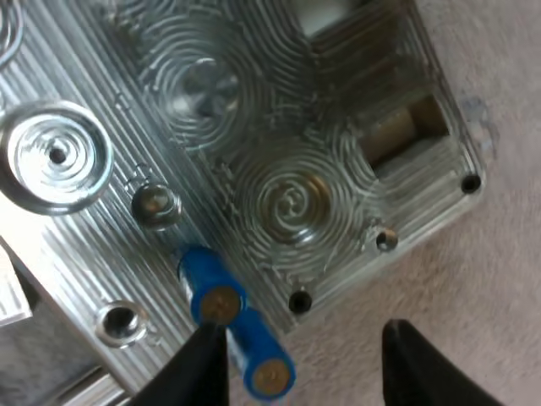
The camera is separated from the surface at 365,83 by 21 centimeters.
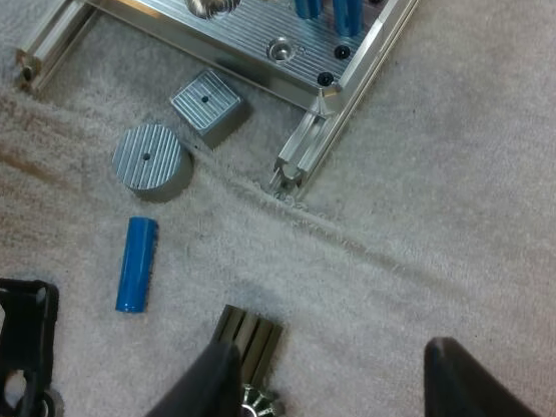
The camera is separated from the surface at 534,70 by 43 centimeters.
